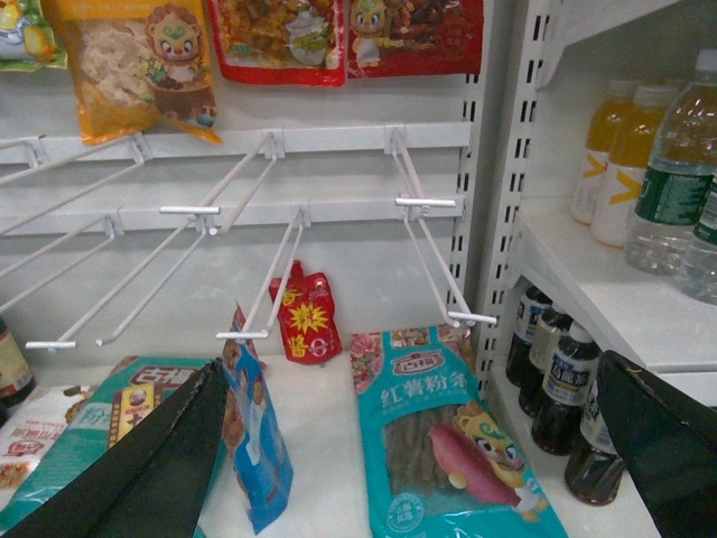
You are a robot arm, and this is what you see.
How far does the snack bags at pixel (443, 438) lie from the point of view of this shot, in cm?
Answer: 53.4 cm
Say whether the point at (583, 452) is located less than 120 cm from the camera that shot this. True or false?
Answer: true
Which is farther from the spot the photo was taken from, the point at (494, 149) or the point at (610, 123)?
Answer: the point at (494, 149)
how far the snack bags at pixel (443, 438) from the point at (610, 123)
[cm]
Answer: 42.5 cm
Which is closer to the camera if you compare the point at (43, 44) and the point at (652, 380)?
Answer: the point at (652, 380)
